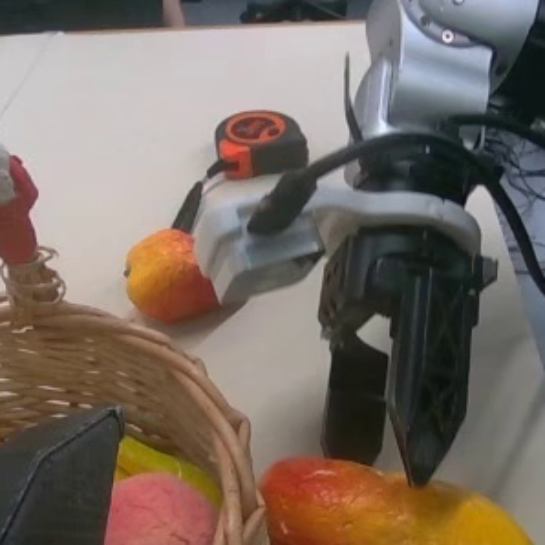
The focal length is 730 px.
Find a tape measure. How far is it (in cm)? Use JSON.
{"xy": [260, 143], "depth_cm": 51.2}
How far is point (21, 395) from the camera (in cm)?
31.4
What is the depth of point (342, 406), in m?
0.327
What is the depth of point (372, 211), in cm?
26.8
